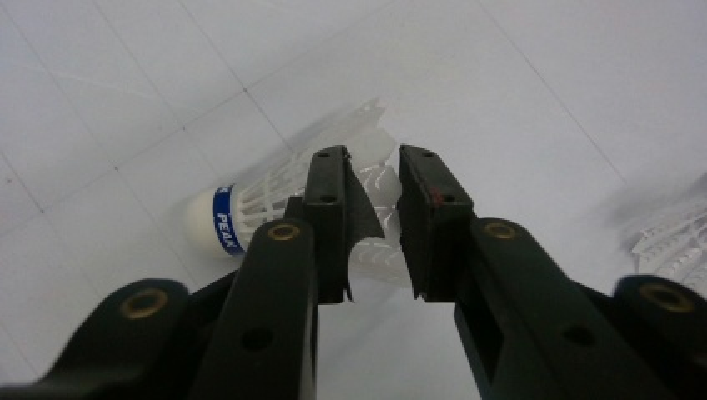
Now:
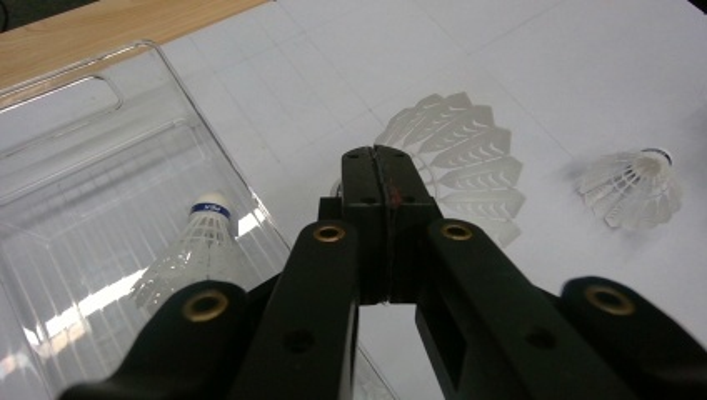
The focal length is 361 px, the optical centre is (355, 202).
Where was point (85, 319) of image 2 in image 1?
out of view
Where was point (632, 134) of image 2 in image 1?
out of view
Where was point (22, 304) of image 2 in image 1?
out of view
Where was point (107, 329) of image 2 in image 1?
out of view
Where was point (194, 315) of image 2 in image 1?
on the gripper
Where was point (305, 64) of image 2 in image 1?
out of view
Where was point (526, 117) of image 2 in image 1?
[548, 98]
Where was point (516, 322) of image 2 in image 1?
on the gripper
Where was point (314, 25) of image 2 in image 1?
out of view
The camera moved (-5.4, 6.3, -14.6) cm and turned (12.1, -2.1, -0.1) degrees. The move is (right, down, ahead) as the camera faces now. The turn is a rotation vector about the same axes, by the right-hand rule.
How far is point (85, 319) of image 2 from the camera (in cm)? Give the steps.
Same point in image 1: out of view, so can't triangulate
Depth by eye ≈ 22.4 cm
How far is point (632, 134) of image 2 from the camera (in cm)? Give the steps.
Same point in image 1: out of view, so can't triangulate
Depth by eye ≈ 32.7 cm
